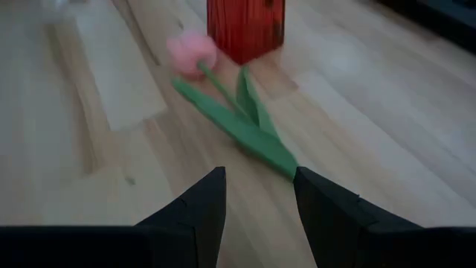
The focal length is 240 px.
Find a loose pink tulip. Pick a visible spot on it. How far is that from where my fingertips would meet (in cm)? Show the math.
Where the fingertips would meet: pixel (263, 176), depth ≈ 10.9 cm
Loose pink tulip: pixel (192, 54), depth ≈ 18.1 cm
Forward = object depth − fingertip depth = 18.1 − 10.9 = 7.2 cm
Right of the fingertips ≈ -4.6 cm
Down from the fingertips ≈ -7.8 cm
Total distance = √(forward² + right² + down²) = √(7.2² + (-4.6)² + (-7.8)²) = 11.6 cm
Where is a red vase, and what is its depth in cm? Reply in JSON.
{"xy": [246, 21], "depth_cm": 17.8}
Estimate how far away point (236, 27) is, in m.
0.18
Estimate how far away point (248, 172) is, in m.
0.15
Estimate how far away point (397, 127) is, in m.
0.17
